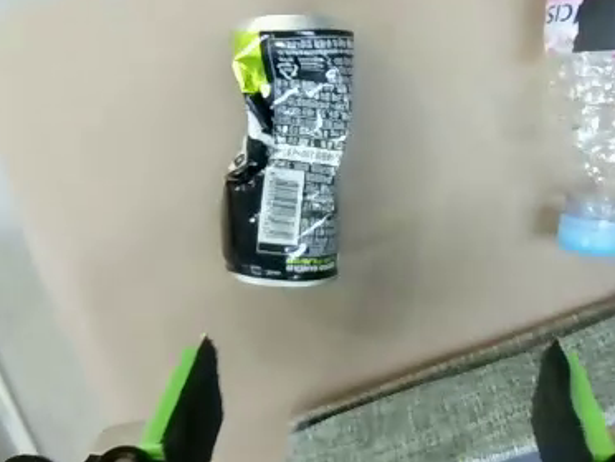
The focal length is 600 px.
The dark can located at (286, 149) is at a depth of 0.239 meters.
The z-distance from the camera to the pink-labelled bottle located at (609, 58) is 0.205 meters.
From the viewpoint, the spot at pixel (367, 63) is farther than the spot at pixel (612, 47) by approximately 0.065 meters.
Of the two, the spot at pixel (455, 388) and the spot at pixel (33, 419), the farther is the spot at pixel (33, 419).
